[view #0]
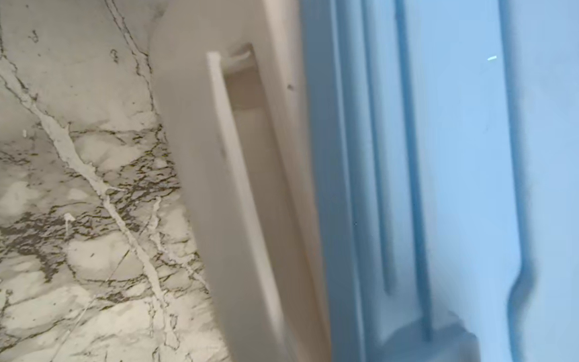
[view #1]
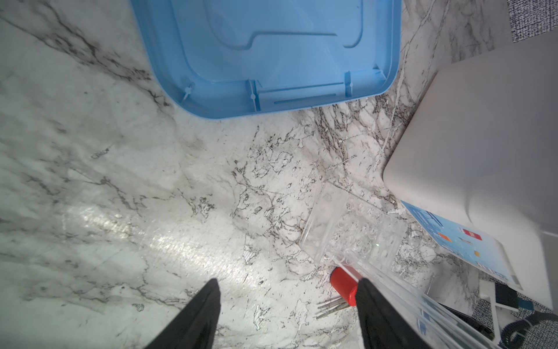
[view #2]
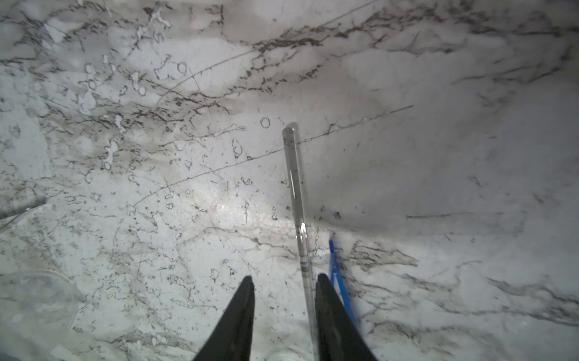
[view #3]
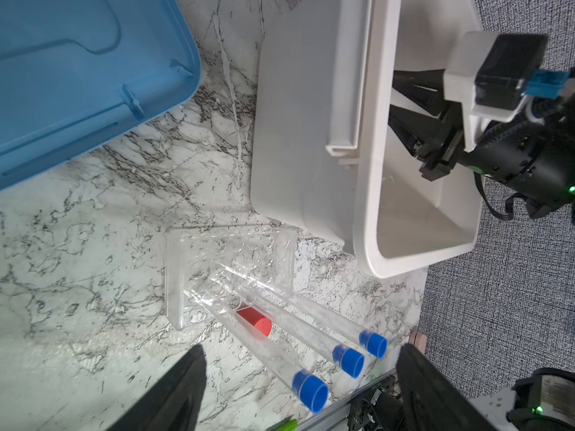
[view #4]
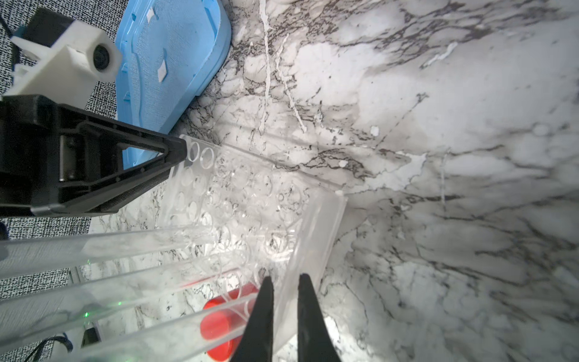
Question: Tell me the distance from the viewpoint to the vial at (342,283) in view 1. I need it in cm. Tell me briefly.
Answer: Somewhere near 25 cm.

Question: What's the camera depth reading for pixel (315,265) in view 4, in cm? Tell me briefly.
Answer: I'd say 11 cm.

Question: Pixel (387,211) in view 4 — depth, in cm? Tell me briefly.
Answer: 10 cm from the camera.

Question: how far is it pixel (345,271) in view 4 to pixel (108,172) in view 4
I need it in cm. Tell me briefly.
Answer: It's about 18 cm.

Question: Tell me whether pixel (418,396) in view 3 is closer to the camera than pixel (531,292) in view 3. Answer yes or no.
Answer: Yes

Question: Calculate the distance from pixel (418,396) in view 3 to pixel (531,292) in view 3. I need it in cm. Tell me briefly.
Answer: Around 81 cm, point to point.

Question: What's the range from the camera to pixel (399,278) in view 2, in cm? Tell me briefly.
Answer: Pixel (399,278) in view 2 sits about 12 cm away.

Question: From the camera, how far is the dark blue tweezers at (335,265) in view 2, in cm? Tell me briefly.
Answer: I'd estimate 12 cm.

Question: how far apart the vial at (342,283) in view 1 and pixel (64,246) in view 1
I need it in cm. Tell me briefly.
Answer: They're about 26 cm apart.

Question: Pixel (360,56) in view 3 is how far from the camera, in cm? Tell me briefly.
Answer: About 12 cm.

